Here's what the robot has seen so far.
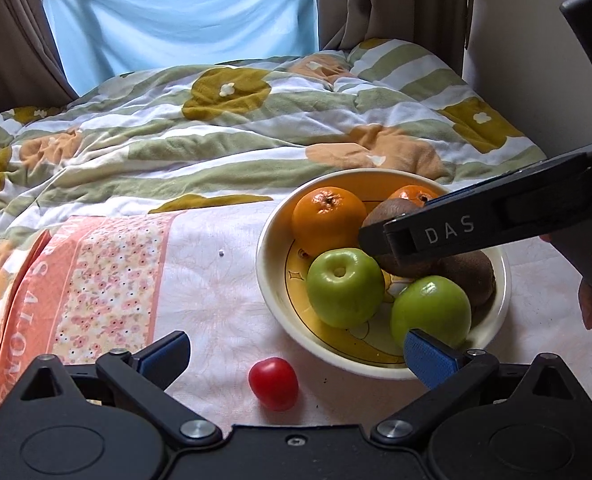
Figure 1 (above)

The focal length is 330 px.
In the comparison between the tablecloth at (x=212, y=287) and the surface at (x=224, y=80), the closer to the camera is the tablecloth at (x=212, y=287).
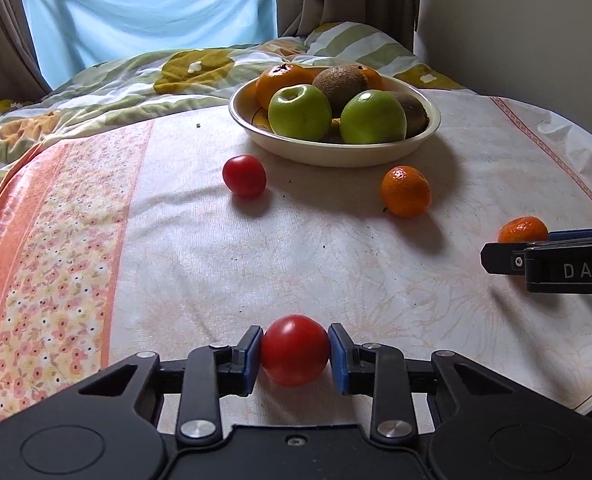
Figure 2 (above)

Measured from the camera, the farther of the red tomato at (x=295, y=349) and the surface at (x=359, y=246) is the surface at (x=359, y=246).
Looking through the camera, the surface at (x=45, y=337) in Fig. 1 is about 24.2 centimetres away.
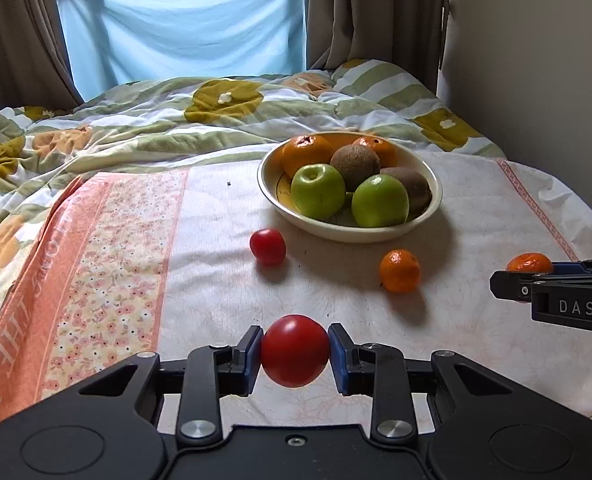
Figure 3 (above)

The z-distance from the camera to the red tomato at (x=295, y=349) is 12.9 centimetres.
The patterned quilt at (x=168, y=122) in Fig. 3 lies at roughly 94.4 centimetres from the camera.
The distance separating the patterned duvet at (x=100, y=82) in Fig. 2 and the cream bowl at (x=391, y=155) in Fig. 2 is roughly 120.1 centimetres.
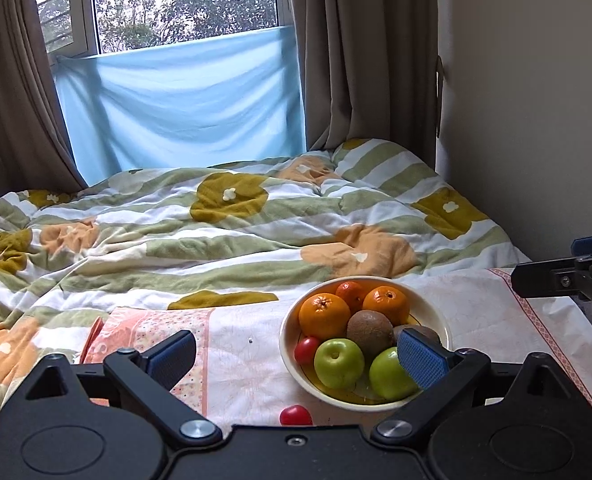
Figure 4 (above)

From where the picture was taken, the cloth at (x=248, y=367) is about 37.7 centimetres away.
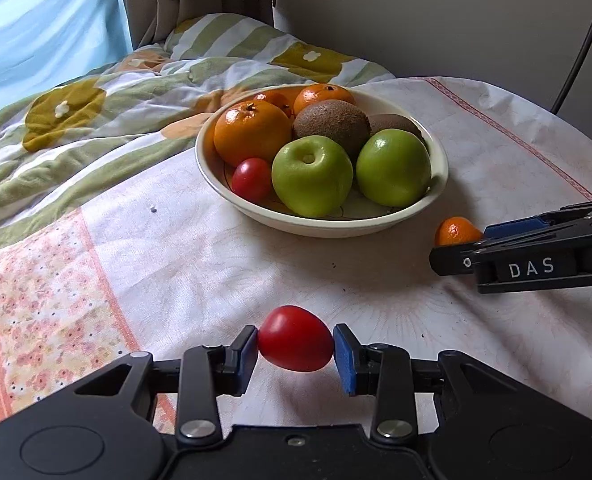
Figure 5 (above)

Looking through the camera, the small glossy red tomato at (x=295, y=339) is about 13.6 centimetres away.
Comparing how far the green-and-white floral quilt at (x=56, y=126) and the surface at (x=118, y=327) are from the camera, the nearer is the surface at (x=118, y=327).
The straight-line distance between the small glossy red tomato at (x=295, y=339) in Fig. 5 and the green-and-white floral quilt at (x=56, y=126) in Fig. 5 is 85.9 centimetres.
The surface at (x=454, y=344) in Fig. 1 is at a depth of 19.1 centimetres.
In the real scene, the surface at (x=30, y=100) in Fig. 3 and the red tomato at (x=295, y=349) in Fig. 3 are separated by 179.5 centimetres, point to point.
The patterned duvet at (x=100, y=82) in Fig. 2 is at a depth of 98.2 centimetres.
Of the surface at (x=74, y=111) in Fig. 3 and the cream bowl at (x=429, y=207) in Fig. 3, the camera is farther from the surface at (x=74, y=111) in Fig. 3.
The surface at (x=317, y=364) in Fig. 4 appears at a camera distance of 32.9 centimetres.
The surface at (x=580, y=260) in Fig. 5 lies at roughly 9.1 centimetres from the camera.
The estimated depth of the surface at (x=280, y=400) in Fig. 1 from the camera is 19.4 centimetres.
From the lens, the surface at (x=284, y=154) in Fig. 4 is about 160.6 centimetres away.
